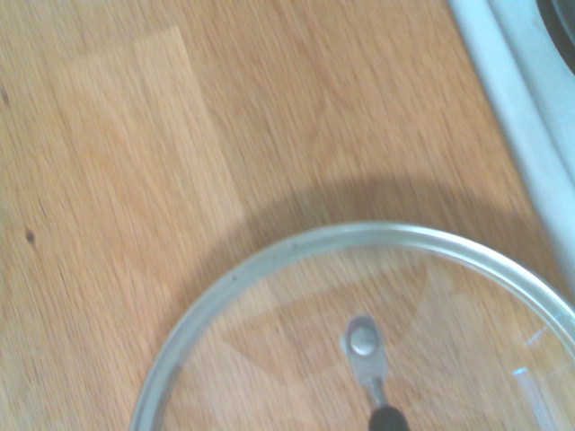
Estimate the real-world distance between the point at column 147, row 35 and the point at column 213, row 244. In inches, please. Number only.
3.4

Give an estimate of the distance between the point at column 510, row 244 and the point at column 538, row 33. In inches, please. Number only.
3.3

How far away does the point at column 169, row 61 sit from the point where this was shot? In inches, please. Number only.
8.5

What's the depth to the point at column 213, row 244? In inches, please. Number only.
8.1

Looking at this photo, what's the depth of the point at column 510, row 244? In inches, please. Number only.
8.0

